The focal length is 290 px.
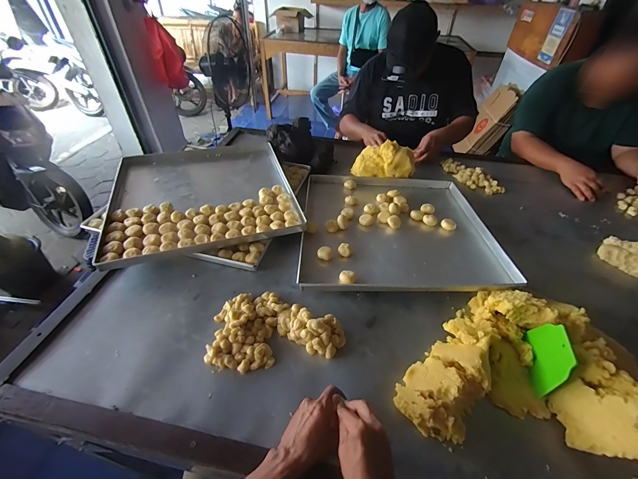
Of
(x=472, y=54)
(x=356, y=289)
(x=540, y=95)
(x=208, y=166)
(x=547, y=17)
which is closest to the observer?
(x=356, y=289)

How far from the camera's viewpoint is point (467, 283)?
26.08 inches

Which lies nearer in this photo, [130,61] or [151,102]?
[130,61]

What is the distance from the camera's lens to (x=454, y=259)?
0.729 m

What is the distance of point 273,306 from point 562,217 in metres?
0.920

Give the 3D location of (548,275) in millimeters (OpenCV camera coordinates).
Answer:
(553, 87, 701)

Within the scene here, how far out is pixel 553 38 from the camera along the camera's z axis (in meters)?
1.830

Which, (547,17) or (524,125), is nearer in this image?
(524,125)

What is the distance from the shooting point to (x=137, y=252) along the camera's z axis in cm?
67.7

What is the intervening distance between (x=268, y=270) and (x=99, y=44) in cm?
133.5

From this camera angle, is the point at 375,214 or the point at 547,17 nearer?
the point at 375,214

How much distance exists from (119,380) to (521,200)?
117.8 cm

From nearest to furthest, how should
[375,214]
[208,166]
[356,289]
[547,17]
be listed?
[356,289]
[375,214]
[208,166]
[547,17]

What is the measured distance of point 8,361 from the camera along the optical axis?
0.524 m

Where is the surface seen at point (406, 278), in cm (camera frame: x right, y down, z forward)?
(20.4, 9.1, 68.0)

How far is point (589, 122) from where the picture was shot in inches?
45.32

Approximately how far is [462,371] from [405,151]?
69.2cm

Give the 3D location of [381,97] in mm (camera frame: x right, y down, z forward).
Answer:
(262, -596, 1224)

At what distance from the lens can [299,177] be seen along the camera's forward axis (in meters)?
0.978

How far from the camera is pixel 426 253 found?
0.746 meters

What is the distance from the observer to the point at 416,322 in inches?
24.69

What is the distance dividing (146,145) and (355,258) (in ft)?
4.852

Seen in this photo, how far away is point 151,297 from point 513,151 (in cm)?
141.5
